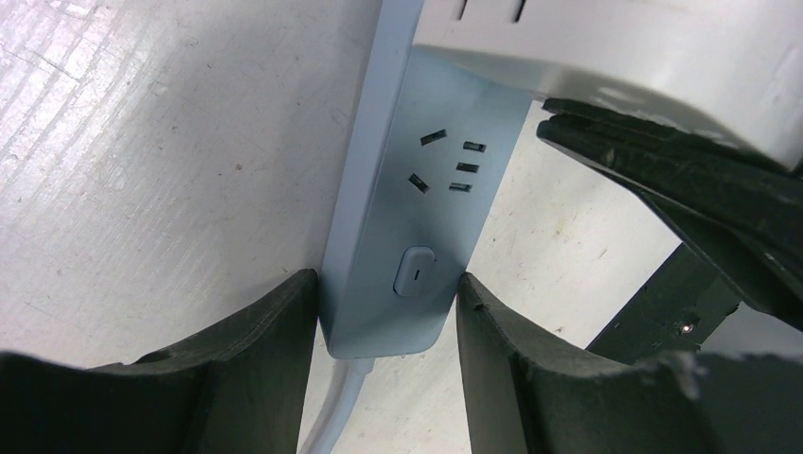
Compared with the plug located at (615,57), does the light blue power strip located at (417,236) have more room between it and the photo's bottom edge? no
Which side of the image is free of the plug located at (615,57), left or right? left
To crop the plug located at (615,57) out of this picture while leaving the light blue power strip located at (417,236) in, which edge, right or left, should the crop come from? right
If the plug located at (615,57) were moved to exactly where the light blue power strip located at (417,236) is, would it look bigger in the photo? no
